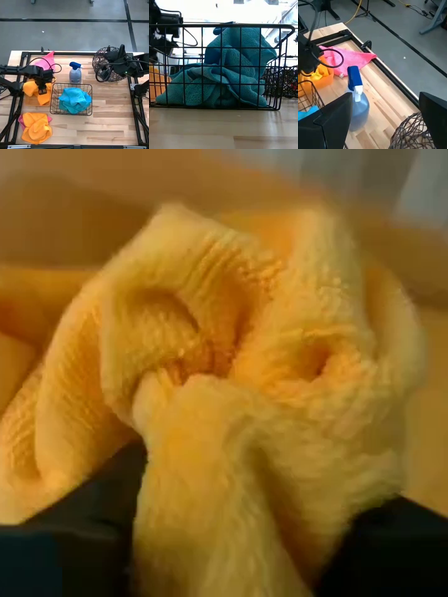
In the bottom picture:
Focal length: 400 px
What's the fingertip-to-target distance if the target is the orange towel @ (211, 418) in m? Digits only. 0.05
